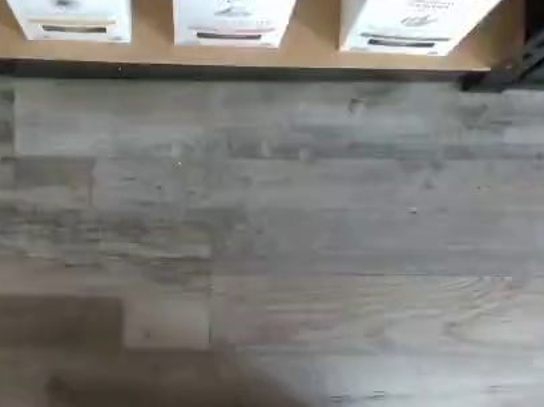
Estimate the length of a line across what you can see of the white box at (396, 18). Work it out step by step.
Physical size ≈ 14.6 cm
Edge pixels: (342, 18), (482, 18)
Size in the image = 482 - 342 = 140 px
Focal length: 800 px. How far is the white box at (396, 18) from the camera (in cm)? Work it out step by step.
Depth = focal length × physical size / size in the image = 800 × 14.6 / 140 = 83.4 cm
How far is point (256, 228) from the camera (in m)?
0.995
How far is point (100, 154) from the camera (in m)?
1.000
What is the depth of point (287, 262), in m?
0.994
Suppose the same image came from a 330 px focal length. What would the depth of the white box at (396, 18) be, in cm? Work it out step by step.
Depth = focal length × physical size / size in the image = 330 × 14.6 / 140 = 34.4 cm
